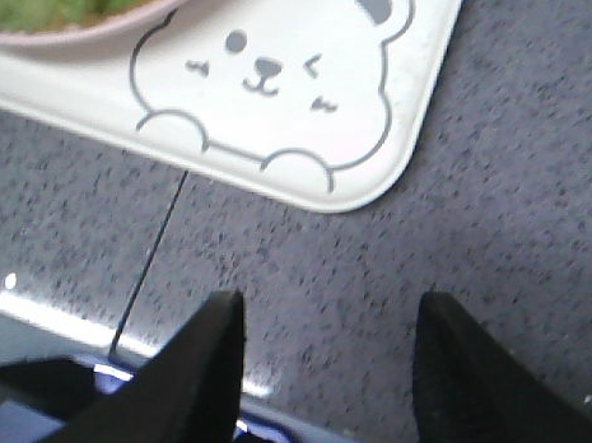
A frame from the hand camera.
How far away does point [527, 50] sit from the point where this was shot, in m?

0.249 m.

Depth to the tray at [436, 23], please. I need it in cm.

25.2 cm.

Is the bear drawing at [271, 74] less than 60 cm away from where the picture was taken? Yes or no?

Yes.

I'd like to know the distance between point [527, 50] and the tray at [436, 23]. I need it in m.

0.039 m.

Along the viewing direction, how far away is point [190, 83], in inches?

10.2 in.

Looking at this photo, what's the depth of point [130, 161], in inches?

10.2 in.

